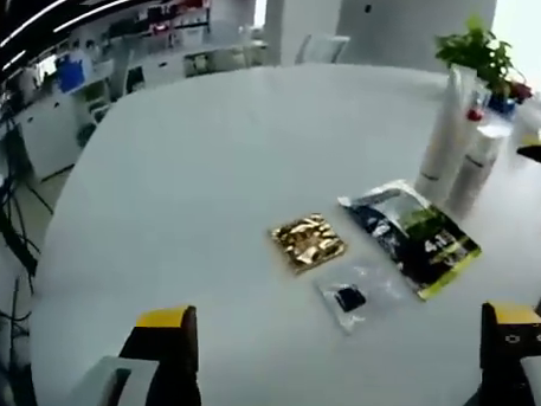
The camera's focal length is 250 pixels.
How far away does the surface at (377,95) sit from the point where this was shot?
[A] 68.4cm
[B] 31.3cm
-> A
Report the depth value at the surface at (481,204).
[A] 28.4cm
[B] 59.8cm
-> A
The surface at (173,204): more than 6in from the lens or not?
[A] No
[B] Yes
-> B
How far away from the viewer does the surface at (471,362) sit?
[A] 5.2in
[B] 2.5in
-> A
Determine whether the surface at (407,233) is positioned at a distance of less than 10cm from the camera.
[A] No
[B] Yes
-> A
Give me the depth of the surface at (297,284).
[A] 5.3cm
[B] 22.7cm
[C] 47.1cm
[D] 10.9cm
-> B
